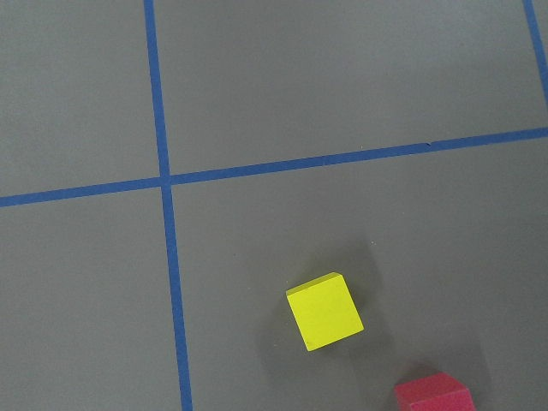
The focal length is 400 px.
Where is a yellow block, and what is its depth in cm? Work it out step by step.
Location: (322, 306)
Edge pixels: (296, 321), (351, 299)
Size in the image = √((351 - 296)² + (321 - 299)²) = 59 px
Real size ≈ 4.9 cm
Depth = focal length · real size / size in the image = 400 · 4.9 / 59 = 33.2 cm
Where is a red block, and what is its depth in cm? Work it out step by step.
Location: (434, 393)
Edge pixels: (395, 391), (468, 391)
Size in the image = 468 - 395 = 73 px
Real size ≈ 6.2 cm
Depth = focal length · real size / size in the image = 400 · 6.2 / 73 = 34.0 cm
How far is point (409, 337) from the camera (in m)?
0.377
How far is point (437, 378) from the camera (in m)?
0.363
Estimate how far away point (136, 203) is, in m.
0.394
